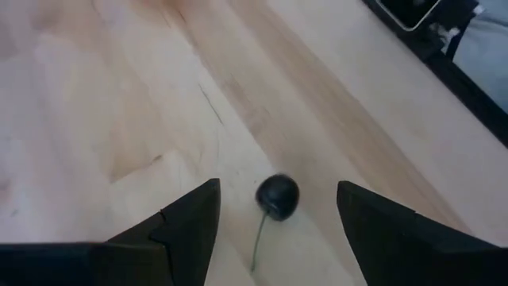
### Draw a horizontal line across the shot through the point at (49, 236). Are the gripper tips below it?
No.

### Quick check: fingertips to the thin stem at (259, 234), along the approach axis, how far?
Approx. 2.6 cm.

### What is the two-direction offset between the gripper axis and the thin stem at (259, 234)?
Move 0.9 cm left and 4.4 cm down.

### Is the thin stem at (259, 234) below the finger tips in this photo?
Yes.

